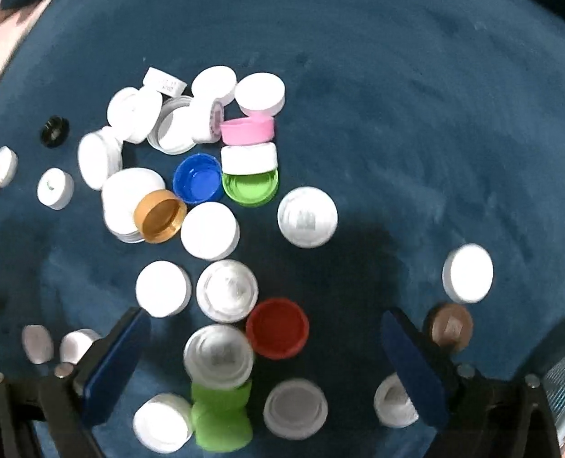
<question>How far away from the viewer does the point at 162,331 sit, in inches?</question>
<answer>5.4 in</answer>
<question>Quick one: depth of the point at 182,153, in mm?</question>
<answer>146 mm</answer>
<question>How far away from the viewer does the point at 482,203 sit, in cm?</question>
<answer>13.5 cm</answer>
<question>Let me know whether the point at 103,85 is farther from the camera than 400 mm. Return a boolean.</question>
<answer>false</answer>
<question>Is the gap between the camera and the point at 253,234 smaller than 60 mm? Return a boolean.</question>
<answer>false</answer>
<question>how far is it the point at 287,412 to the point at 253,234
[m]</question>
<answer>0.090 m</answer>
